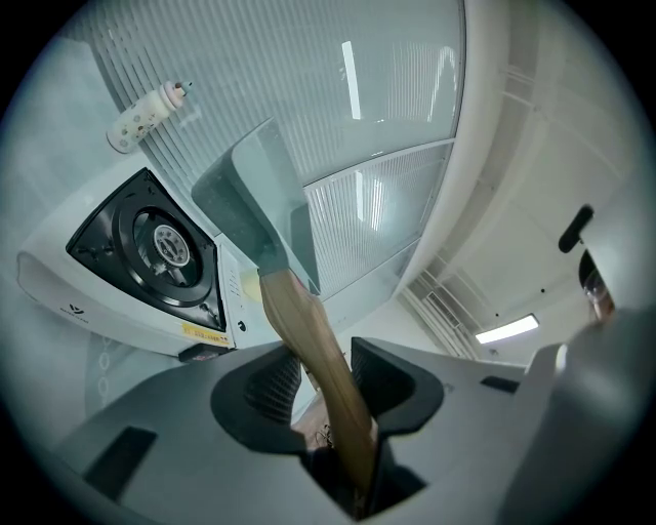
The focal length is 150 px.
the surface at (x=445, y=315) observed depth:
2.69 metres.
the surface at (x=427, y=254) vs the surface at (x=386, y=299) nearer camera:
The surface at (x=427, y=254).
the surface at (x=464, y=211) distance to camera:
1.92 metres.
the surface at (x=360, y=315) distance from viewpoint:
2.97 metres.
nearer the camera, the surface at (x=443, y=246) or the surface at (x=387, y=325):
The surface at (x=443, y=246).
